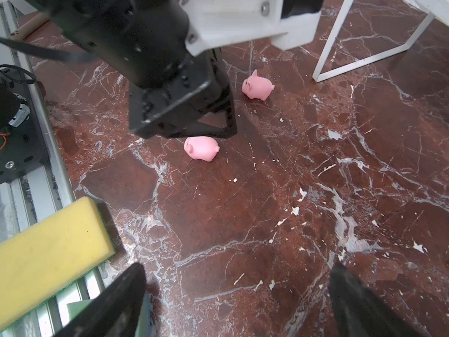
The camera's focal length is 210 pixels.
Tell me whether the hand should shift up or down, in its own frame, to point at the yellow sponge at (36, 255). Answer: down
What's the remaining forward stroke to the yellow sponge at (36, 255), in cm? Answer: 8.5 cm
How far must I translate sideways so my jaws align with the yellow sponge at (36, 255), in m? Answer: 0.199 m left
